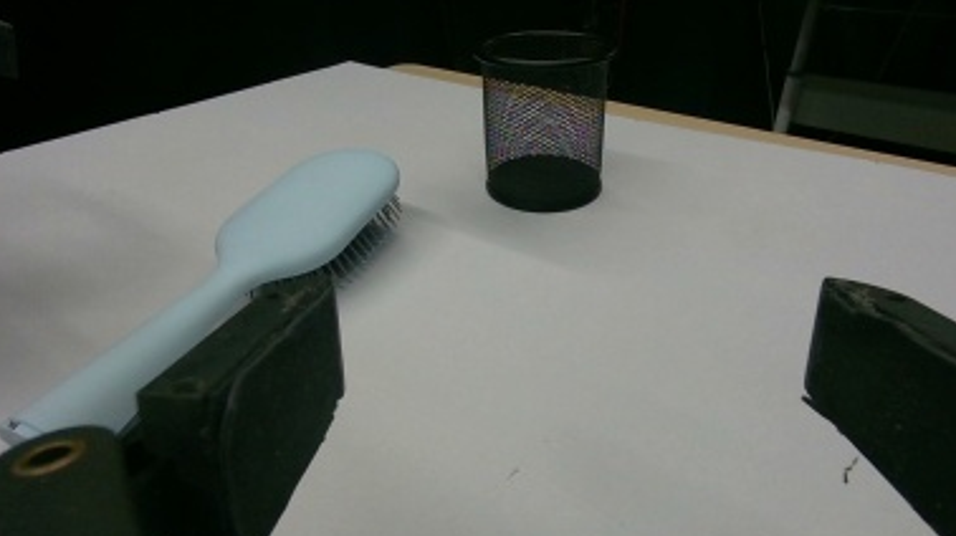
Q1. How far is the cup at (542, 64) from where the picture was taken?
A1. About 307mm.

Q2. I'm curious how wide the cup at (542, 64) is.
A2. About 76mm.

Q3. Estimate how far the cup at (542, 64) lies from the brush at (312, 226) in the physical scene.
A3. About 153mm.

Q4. Whats the length of the cup at (542, 64)
A4. About 124mm.

